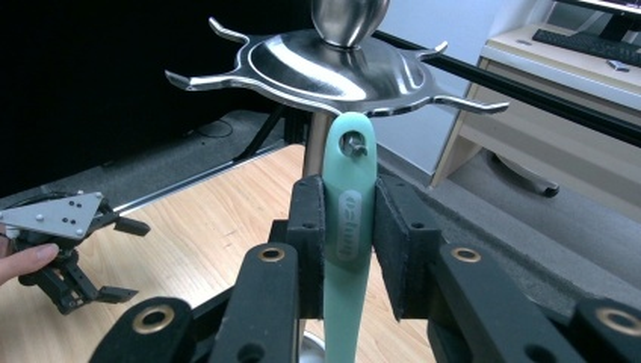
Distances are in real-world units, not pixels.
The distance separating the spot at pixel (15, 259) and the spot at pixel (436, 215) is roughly 5 feet.
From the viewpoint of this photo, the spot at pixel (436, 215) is 5 feet away.
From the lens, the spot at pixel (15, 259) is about 1 foot away.
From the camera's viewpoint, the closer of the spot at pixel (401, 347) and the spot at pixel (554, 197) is the spot at pixel (401, 347).
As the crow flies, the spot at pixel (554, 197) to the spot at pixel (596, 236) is 1 foot.
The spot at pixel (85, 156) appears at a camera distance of 5 feet.
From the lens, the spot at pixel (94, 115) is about 4 feet away.
